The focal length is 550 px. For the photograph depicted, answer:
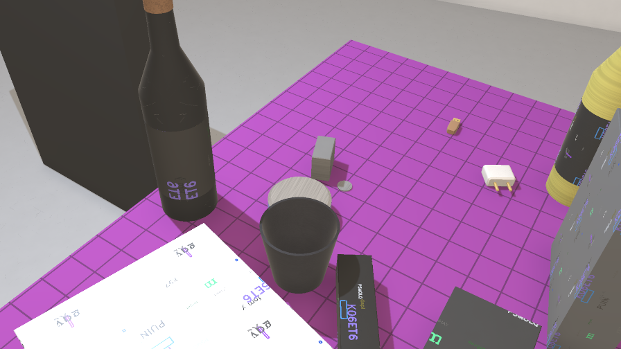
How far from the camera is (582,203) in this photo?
61.7 centimetres

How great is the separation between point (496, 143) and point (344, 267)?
392 mm

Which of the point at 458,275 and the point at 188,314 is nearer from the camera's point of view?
the point at 188,314

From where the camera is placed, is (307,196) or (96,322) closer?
(96,322)

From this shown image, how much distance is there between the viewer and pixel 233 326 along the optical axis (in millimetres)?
534

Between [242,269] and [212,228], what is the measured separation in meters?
0.15

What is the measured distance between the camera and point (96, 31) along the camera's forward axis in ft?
4.54

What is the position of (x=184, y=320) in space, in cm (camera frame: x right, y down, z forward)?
(-12.3, 14.3, 53.7)

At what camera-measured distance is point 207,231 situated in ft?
2.06

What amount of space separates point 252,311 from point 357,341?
0.370ft

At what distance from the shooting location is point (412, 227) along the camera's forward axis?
0.74 m

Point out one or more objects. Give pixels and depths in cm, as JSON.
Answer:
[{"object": "charger", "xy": [498, 176], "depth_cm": 79.7}, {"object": "block", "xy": [323, 158], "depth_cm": 77.7}, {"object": "cup", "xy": [299, 235], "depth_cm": 68.2}, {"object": "bottle", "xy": [176, 120], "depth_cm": 62.7}]

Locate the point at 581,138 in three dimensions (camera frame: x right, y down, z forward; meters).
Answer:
(0.353, -0.047, 0.717)

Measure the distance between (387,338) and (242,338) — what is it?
17.5cm

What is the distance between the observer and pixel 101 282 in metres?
0.57

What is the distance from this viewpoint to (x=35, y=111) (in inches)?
72.23

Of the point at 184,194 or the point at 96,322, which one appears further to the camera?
the point at 184,194

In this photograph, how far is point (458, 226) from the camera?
74.4cm
